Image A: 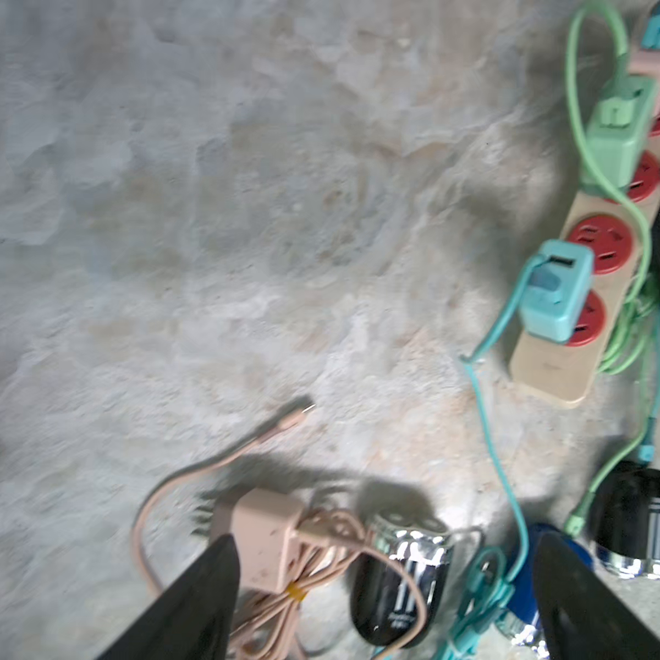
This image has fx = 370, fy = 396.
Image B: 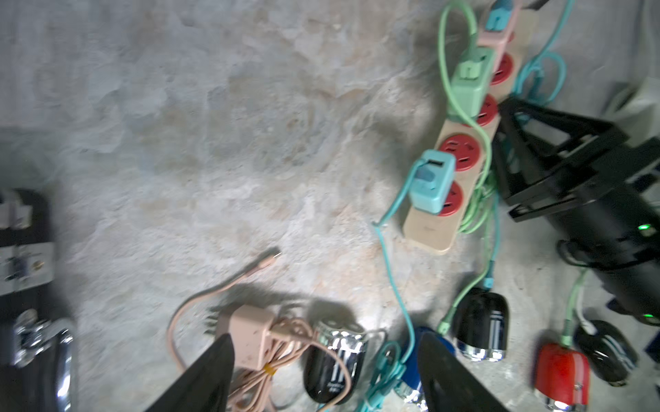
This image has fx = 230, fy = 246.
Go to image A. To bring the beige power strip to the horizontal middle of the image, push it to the left.
